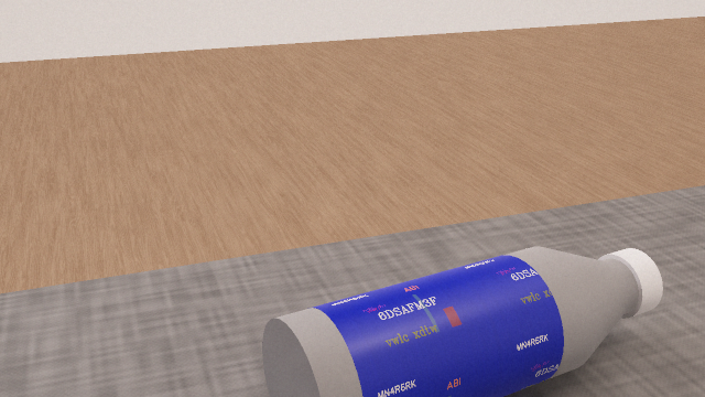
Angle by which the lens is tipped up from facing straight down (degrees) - 68°
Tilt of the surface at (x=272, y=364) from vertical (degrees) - 0°
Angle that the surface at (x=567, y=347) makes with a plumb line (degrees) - 1°
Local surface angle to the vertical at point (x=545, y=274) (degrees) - 68°
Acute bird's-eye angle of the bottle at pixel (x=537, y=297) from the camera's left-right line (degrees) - 29°
